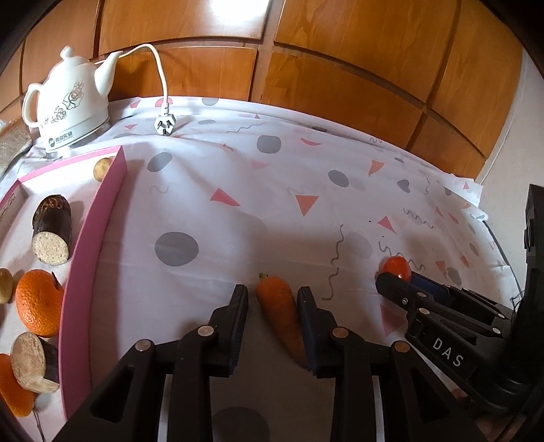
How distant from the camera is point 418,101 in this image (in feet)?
1.010

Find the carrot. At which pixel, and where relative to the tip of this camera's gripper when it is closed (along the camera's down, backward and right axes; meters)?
(278,312), offset (0.006, 0.023, 0.005)

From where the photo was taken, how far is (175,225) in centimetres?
14.4

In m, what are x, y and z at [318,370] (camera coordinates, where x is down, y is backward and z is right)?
(0.049, -0.064, 0.018)

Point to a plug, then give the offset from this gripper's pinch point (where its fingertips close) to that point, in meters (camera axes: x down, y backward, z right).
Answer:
(165, 123), offset (-0.198, -0.112, -0.151)

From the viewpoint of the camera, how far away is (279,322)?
0.347ft

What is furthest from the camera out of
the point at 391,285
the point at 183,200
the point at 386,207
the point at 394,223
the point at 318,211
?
the point at 386,207

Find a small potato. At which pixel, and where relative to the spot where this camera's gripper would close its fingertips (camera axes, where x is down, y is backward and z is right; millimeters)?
(102, 169), offset (-100, -15, -162)

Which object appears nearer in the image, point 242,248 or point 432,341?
point 432,341

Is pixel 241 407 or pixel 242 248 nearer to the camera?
pixel 241 407

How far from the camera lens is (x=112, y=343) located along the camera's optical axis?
0.079 metres

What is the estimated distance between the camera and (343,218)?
20.1 cm

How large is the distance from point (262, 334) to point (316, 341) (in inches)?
1.68

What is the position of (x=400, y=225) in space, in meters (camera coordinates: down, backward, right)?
(-0.014, -0.223, 0.162)

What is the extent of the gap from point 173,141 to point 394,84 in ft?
1.433

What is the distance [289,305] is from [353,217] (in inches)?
5.41

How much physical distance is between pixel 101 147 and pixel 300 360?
0.318m

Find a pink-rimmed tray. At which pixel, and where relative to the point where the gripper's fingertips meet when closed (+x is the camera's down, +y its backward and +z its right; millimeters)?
(92, 247), offset (-28, 32, -115)

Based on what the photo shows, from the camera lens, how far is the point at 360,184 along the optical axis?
0.262m

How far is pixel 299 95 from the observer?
33.4 centimetres

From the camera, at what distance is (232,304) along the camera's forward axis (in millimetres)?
98

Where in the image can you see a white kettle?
(67, 105)
